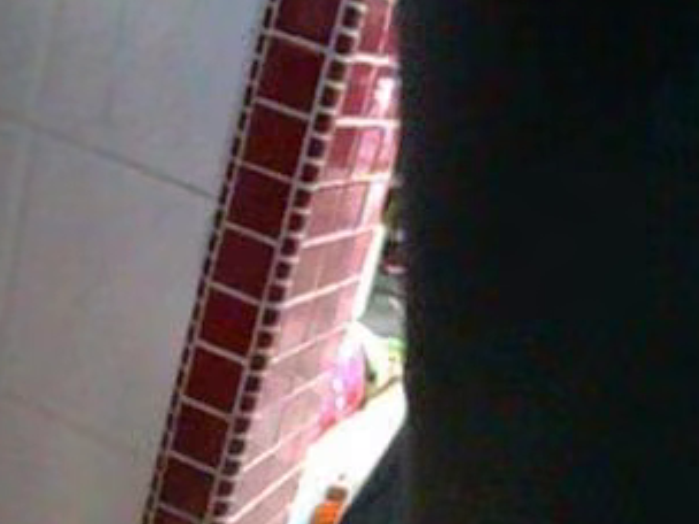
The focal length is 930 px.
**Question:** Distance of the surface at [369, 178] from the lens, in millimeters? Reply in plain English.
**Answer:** The surface at [369, 178] appears at a camera distance of 799 mm.

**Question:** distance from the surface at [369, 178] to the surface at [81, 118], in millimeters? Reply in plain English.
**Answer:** The surface at [369, 178] and the surface at [81, 118] sit about 230 mm from each other.

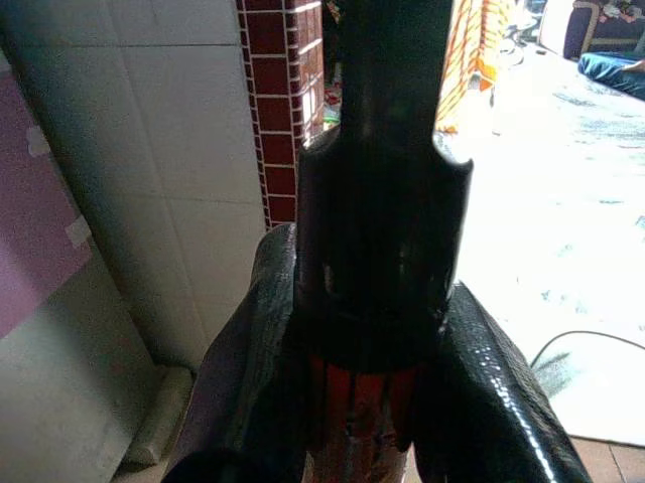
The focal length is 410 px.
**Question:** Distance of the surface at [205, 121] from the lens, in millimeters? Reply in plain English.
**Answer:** The surface at [205, 121] appears at a camera distance of 601 mm.

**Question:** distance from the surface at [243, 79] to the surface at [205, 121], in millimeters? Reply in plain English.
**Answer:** The surface at [243, 79] and the surface at [205, 121] sit about 92 mm from each other.

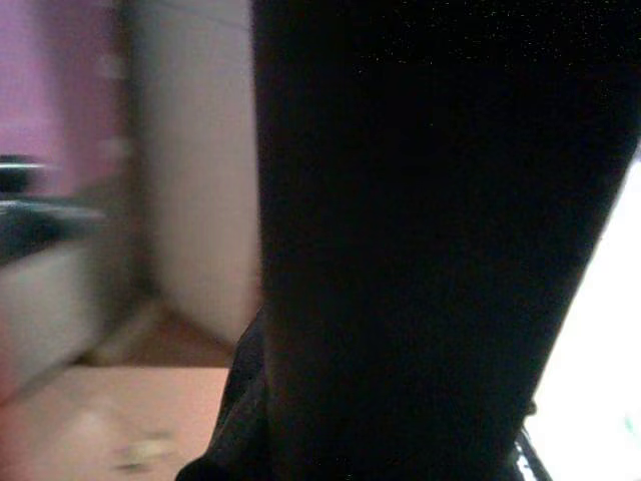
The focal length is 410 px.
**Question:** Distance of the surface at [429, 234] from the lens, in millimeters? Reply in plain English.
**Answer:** The surface at [429, 234] appears at a camera distance of 61 mm.

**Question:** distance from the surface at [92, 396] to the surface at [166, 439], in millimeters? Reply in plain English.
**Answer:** The surface at [92, 396] and the surface at [166, 439] sit about 194 mm from each other.

